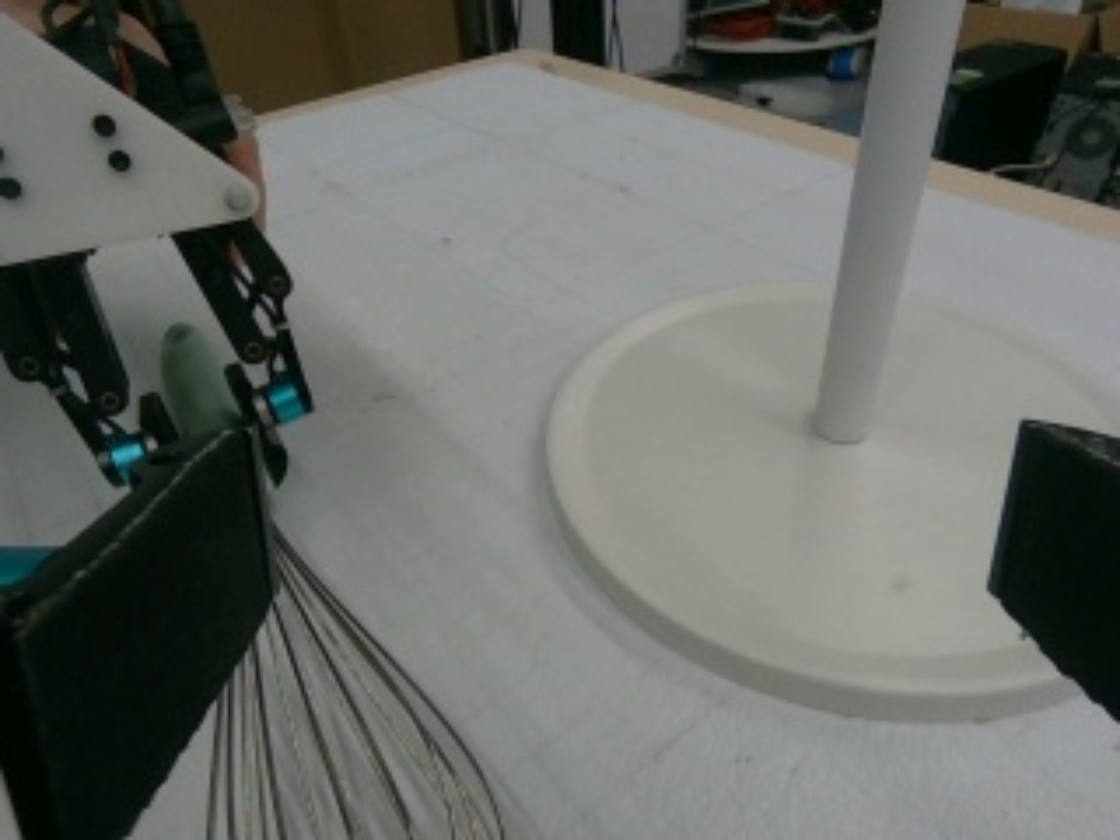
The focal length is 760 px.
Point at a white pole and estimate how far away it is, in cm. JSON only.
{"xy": [890, 176], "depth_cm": 20.6}
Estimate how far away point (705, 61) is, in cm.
280.3
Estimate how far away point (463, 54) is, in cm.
211.5
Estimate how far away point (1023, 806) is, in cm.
17.4
